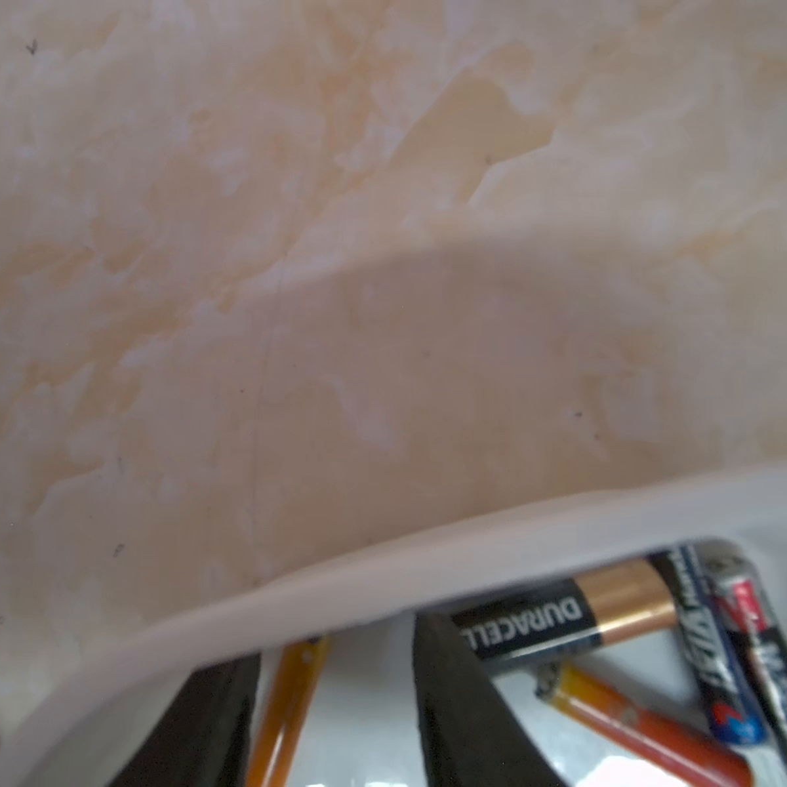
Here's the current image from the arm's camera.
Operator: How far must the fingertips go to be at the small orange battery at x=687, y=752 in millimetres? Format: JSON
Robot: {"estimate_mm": 78}
